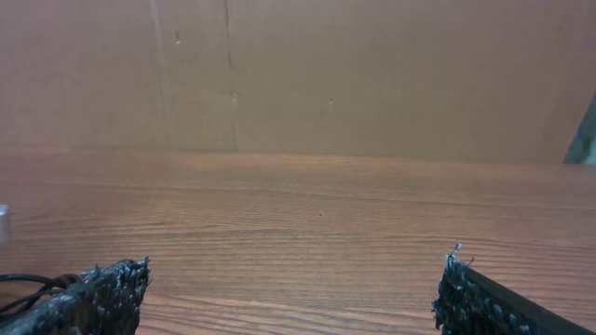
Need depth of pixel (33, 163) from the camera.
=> Roughly 25.0 in.
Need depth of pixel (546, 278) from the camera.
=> Roughly 12.7 in.
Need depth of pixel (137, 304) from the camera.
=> Roughly 3.6 in.
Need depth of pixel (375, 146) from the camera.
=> Roughly 23.8 in.
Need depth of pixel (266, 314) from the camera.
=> Roughly 11.5 in.
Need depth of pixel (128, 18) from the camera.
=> Roughly 21.6 in.
